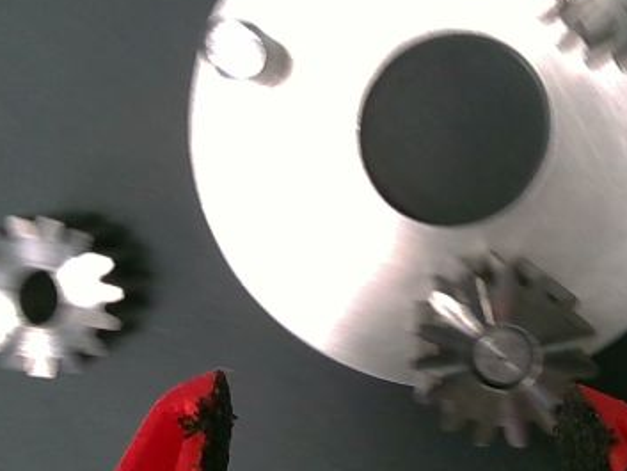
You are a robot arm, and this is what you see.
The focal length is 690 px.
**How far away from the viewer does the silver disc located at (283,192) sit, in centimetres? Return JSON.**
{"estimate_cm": 17.8}

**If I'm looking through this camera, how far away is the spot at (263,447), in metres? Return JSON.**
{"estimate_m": 0.191}

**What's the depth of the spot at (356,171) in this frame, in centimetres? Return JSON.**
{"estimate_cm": 17.5}

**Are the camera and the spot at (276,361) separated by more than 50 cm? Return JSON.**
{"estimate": false}

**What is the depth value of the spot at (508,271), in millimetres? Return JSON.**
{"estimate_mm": 164}

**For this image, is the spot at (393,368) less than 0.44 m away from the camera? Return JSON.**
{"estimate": true}

